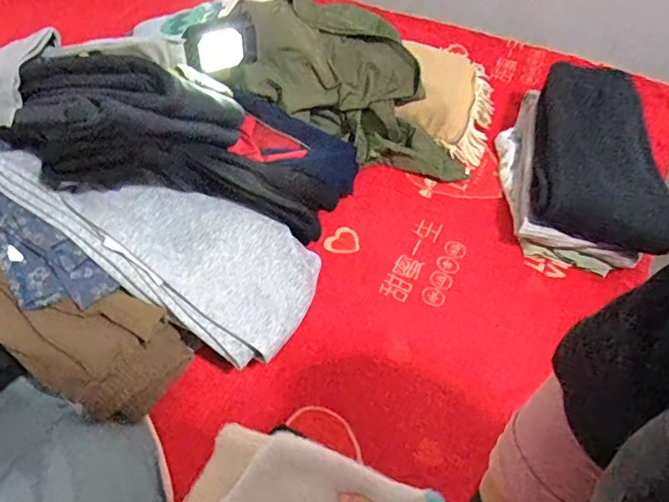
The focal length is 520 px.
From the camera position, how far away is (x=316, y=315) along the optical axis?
0.748 m

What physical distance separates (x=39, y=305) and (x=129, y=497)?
0.232 meters

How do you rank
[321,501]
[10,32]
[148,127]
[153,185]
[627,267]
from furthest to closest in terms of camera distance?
[10,32] → [627,267] → [153,185] → [148,127] → [321,501]

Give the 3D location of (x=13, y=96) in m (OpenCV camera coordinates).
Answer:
(-0.433, -0.207, 0.648)

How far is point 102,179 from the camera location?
64.3 centimetres

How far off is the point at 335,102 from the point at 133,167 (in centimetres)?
41.1

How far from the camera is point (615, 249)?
0.834 metres

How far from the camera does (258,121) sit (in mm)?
866

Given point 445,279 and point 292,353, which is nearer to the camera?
point 292,353

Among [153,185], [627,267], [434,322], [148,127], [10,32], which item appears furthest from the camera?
[10,32]

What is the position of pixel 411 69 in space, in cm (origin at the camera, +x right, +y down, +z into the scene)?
(14.1, -33.7, 95.3)

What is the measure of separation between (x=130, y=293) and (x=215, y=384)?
0.542 feet

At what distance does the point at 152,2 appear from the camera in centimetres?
131.8

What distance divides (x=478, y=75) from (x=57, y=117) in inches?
32.33

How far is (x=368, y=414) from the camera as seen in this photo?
2.216ft

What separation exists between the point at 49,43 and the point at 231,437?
0.576m

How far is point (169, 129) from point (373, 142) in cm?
41.4

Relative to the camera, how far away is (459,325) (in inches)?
30.16

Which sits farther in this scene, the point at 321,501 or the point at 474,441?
the point at 474,441

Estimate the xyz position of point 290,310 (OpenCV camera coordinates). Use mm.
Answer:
(-60, 78, 691)

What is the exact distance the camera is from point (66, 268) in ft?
1.937

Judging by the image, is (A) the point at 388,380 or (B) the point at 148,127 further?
(A) the point at 388,380

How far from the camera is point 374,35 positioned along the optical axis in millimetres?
950
